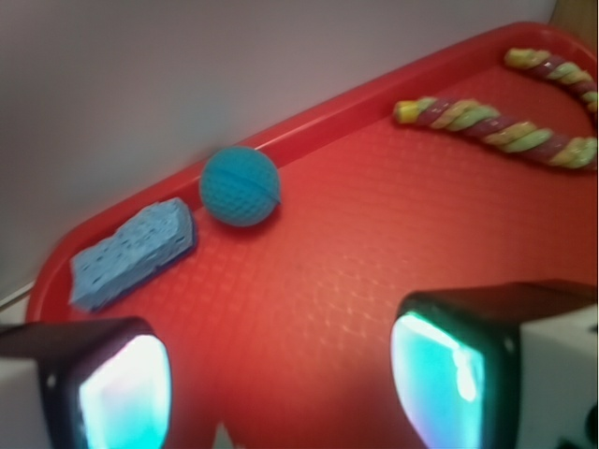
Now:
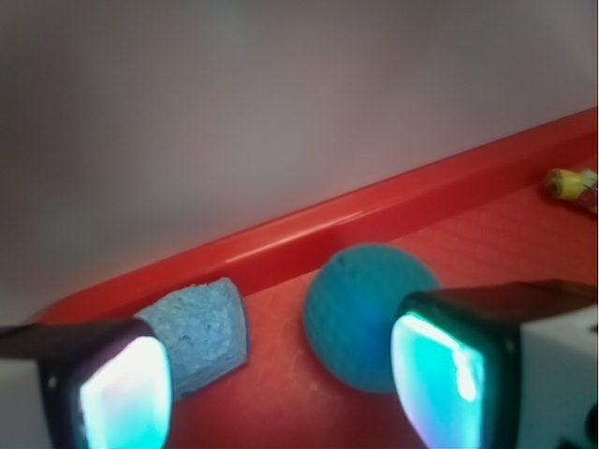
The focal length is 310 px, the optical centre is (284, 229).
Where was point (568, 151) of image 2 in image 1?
[414, 87]
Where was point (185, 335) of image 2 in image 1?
[153, 228]
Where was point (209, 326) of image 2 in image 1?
[166, 222]
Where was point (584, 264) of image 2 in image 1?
[419, 165]
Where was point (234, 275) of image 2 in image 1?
[182, 197]
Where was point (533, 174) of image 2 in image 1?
[385, 108]
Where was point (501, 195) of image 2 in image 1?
[361, 127]
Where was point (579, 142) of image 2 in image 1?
[424, 79]
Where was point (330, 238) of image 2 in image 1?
hidden
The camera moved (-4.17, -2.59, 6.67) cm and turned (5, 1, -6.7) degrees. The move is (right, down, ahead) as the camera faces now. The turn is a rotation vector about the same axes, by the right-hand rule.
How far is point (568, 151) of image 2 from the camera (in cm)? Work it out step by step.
Match in image 1: (414, 87)
Lens distortion: too large to triangulate
Estimated depth ≈ 12.4 cm
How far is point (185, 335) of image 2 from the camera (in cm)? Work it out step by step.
Match in image 1: (153, 228)
Lens distortion: small
With the camera's turn undone = (153, 228) rotated by (-5, -1, 6.7) degrees = (146, 239)
Disparity in y = 239 - 335 = -96 px
Pixels from centre = 239 - 229 = 10 px
Depth = (focal length * move down - pixels from centre * move ahead) / disparity = (310 * (-2.59) - 10 * 6.67) / (-96) = (-802.9 - 66.7) / (-96) = -869.6 / (-96) = 9.1 cm
